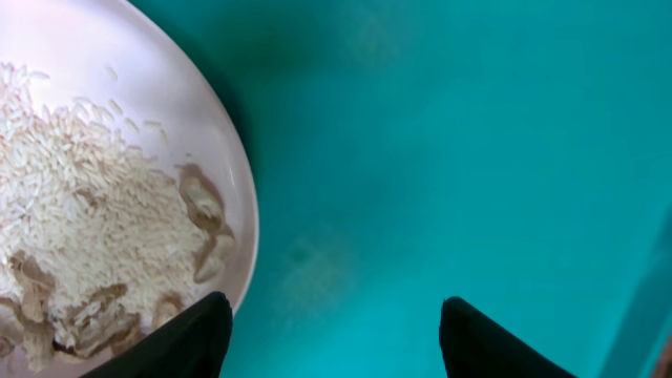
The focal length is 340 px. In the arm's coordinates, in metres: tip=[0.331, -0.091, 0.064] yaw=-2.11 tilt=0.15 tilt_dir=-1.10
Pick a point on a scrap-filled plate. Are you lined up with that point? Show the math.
Scrap-filled plate: at (112, 71)
Where the gripper would land: (323, 212)
Gap right in the picture ≈ -0.081 m
Gap up in the picture ≈ 0.063 m
Picture right, in the arm's axes = (cos(yaw), sin(yaw)) = (cos(-2.11), sin(-2.11)) = (-0.513, -0.858)
Picture up, in the arm's axes = (-sin(yaw), cos(yaw)) = (0.858, -0.513)
Move = gap right × picture right + gap up × picture up = -0.081 × (-0.513, -0.858) + 0.063 × (0.858, -0.513) = (0.096, 0.037) m
New position = tip + move = (0.331, -0.091) + (0.096, 0.037) = (0.427, -0.054) m
Distance to move = √(0.096² + 0.037²) = 0.103 m
Lined up (within 0.02 m)? 0.103 ≥ 0.02, so no
